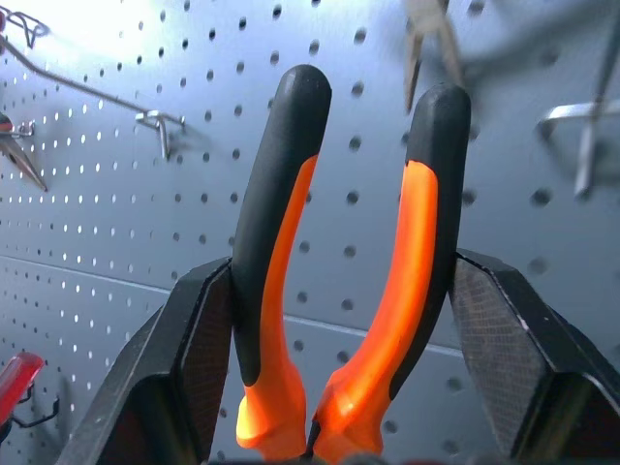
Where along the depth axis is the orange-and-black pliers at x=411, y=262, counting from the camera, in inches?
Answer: It's 3.4 inches away.
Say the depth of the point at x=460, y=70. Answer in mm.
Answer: I'd estimate 160 millimetres.
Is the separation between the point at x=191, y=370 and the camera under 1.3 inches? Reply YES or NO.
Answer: NO
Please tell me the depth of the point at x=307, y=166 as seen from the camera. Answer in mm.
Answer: Roughly 84 millimetres from the viewpoint.
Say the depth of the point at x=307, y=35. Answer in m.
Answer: It's 0.197 metres away.
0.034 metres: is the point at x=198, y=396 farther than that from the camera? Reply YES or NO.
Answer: YES
